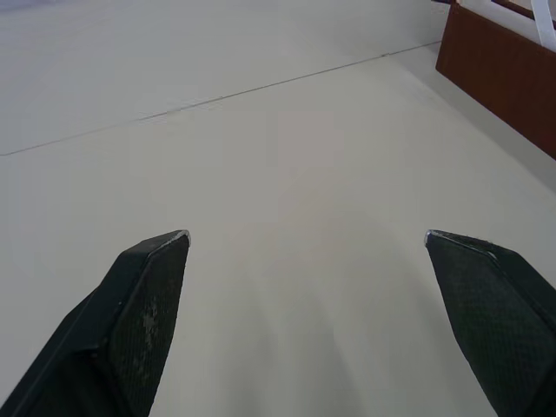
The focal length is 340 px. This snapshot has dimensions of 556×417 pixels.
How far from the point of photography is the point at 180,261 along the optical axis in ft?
0.302

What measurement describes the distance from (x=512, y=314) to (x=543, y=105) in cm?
19.6

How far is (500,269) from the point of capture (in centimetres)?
6.8

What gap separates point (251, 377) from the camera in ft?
0.449

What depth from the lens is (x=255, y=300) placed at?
0.524 feet

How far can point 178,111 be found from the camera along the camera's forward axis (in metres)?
0.292

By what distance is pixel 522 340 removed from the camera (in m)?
0.062

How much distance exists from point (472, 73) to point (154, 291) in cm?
26.9

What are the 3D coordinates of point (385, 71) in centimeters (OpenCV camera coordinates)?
(9.2, -11.6, 29.5)

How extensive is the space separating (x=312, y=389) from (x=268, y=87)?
0.243 m

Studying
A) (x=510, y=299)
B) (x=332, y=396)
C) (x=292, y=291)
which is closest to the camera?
(x=510, y=299)

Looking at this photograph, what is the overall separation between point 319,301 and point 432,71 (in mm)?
232

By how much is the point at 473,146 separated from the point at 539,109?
0.132 feet

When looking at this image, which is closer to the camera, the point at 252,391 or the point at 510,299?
the point at 510,299

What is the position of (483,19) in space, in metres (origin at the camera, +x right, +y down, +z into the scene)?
(0.138, -0.126, 0.229)

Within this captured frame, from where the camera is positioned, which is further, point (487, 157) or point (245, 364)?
point (487, 157)

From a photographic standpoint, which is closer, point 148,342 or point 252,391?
point 148,342

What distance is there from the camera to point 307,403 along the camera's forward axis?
5.11 inches

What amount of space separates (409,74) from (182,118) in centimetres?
19.5

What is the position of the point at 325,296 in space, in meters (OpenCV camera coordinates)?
(0.022, 0.041, 0.158)

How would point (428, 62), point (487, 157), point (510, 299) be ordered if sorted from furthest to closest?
point (428, 62)
point (487, 157)
point (510, 299)

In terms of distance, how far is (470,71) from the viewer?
24.9 cm

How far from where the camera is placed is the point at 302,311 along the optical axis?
0.155 meters
